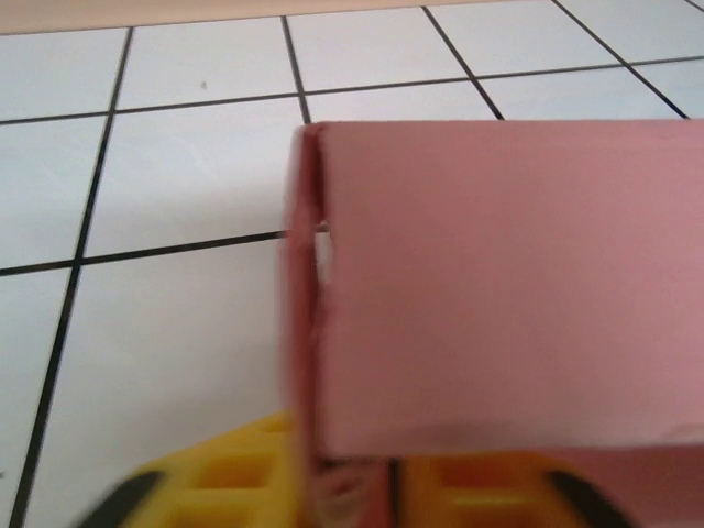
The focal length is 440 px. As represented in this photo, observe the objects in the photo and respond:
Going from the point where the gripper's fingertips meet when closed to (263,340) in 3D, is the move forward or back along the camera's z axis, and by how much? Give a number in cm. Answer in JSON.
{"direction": "forward", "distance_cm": 5.4}

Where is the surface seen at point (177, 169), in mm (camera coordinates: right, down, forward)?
(-79, -44, 199)

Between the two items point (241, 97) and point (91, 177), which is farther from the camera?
point (241, 97)

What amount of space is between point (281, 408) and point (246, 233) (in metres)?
0.074

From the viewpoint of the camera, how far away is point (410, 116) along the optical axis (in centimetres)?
22.7

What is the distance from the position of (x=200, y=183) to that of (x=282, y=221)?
45 mm

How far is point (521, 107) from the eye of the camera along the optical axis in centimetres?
23.4

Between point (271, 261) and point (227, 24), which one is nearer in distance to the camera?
point (271, 261)

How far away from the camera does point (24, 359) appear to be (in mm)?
142

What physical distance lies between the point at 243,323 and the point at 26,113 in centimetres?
17.9

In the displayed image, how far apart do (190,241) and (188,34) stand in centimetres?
17.8

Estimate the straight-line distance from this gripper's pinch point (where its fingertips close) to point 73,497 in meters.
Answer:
0.086

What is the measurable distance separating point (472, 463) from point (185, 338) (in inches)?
4.25

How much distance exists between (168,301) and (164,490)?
0.347ft

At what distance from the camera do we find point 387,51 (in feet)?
0.879

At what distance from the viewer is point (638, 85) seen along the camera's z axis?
0.819ft

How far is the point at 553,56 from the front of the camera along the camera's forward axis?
0.269 metres

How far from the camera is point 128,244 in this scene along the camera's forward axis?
17.2 centimetres

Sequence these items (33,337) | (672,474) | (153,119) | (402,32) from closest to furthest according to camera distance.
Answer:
(672,474) < (33,337) < (153,119) < (402,32)

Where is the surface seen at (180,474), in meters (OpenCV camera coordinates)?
(-0.025, 0.031, 0.064)

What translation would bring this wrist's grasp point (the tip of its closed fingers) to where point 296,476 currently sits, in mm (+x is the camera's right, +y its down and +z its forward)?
(-9, -4, -32)

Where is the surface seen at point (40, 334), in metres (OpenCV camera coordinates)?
(-0.106, 0.023, 0.147)

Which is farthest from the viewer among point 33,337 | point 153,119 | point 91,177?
point 153,119

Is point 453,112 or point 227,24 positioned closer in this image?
point 453,112

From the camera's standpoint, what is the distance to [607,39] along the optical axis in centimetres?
28.4

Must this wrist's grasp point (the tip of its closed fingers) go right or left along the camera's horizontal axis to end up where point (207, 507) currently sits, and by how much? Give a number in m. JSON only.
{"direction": "left", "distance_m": 0.021}

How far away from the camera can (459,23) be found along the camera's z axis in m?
0.292
